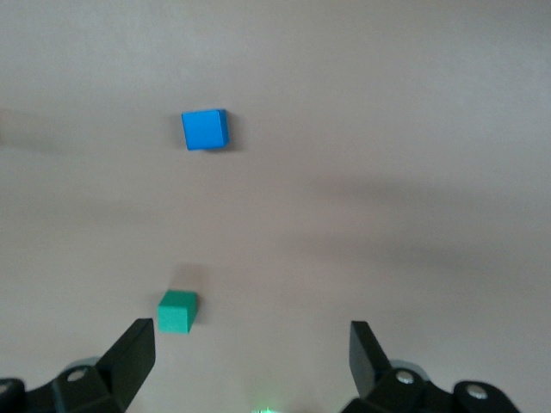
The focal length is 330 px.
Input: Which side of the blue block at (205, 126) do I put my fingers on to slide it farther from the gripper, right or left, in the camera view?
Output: Right.
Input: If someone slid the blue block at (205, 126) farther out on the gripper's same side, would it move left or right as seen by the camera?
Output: Left.
